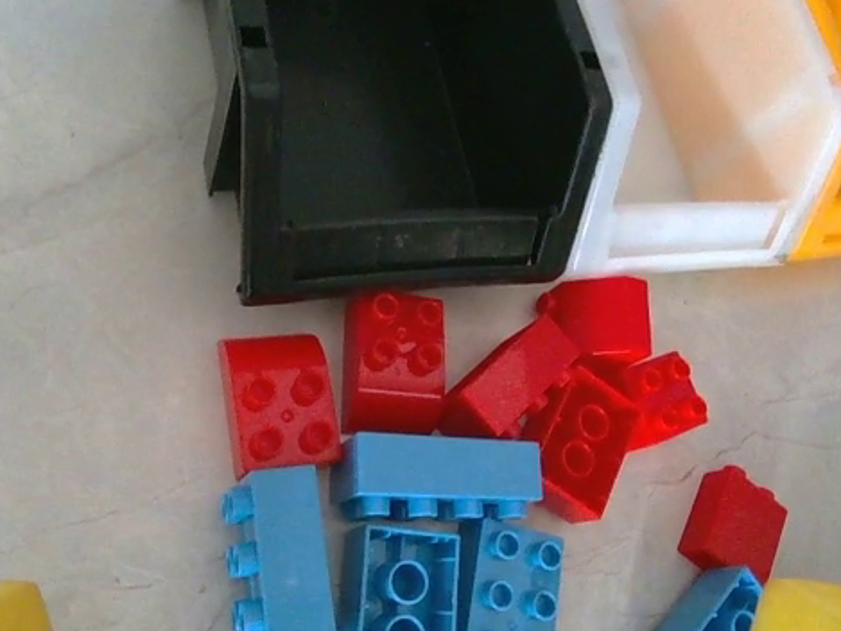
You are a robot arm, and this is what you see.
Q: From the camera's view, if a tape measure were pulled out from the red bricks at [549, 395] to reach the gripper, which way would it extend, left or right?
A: left
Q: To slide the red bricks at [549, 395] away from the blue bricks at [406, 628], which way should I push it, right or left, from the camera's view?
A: right
